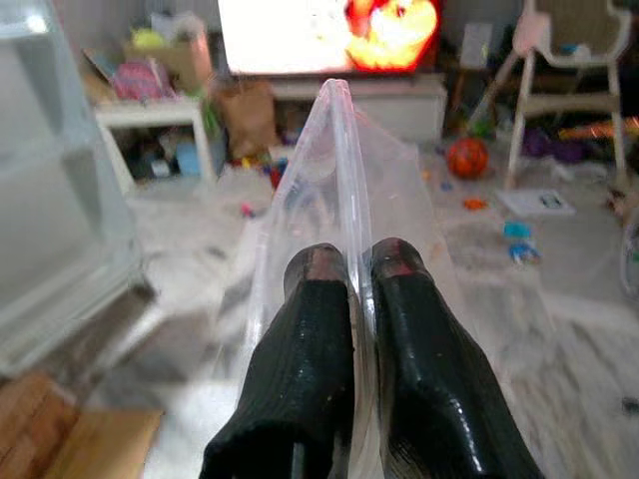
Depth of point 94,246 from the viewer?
approximately 89.5cm
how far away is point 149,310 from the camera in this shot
approximately 120.0cm
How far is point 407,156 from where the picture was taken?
approximately 17.2cm
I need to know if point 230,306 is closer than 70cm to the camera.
no
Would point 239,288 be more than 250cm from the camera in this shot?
no
